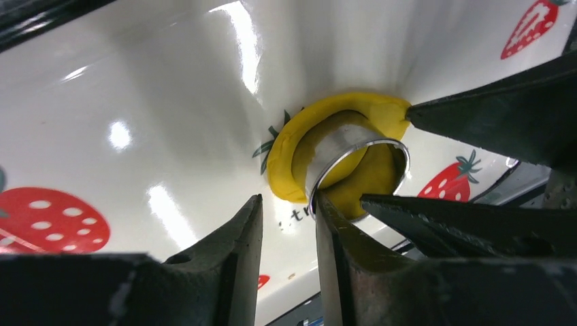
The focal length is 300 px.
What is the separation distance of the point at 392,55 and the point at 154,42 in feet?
0.373

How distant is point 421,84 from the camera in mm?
176

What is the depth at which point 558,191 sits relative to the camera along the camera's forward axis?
14.2 centimetres

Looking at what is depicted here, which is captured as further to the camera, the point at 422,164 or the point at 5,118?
the point at 422,164

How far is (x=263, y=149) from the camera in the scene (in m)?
0.157

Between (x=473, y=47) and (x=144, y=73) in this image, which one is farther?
(x=473, y=47)

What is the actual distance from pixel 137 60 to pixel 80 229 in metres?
0.090

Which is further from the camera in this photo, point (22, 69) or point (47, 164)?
point (47, 164)

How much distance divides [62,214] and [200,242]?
0.089m

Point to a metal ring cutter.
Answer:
(340,146)

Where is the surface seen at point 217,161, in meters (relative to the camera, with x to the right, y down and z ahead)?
(-0.039, -0.002, 0.150)

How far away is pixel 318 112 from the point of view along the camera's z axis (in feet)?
0.506

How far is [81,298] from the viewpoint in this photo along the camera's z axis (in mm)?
31

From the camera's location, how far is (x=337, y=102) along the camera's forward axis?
0.155 m

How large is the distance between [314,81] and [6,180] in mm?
134

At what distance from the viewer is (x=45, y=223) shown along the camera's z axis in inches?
5.20

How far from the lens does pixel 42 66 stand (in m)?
0.096

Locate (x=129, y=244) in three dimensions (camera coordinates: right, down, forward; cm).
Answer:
(-8.9, 4.4, 15.9)
